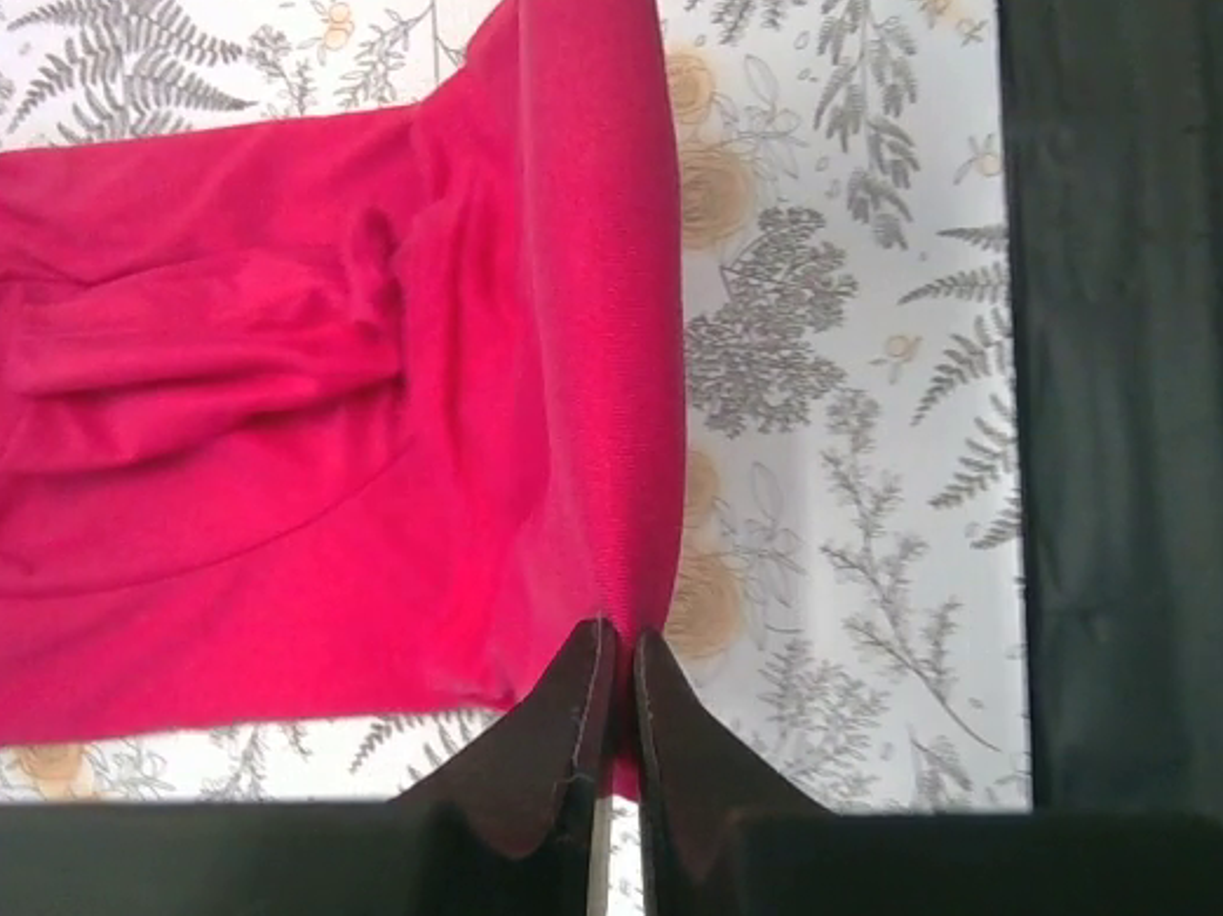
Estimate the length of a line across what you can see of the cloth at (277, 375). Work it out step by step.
Actual span ≈ 21.7 cm
Edge pixels: (256, 125), (307, 715)
Span in the image = √((307 - 256)² + (715 - 125)²) = 592 px
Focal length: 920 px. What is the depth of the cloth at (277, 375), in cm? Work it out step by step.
Depth = focal length · actual span / span in the image = 920 · 21.7 / 592 = 33.7 cm
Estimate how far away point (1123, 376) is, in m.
0.310
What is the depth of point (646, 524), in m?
0.146
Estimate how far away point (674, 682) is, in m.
0.116
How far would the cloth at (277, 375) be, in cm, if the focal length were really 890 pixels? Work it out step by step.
Depth = focal length · actual span / span in the image = 890 · 21.7 / 592 = 32.6 cm
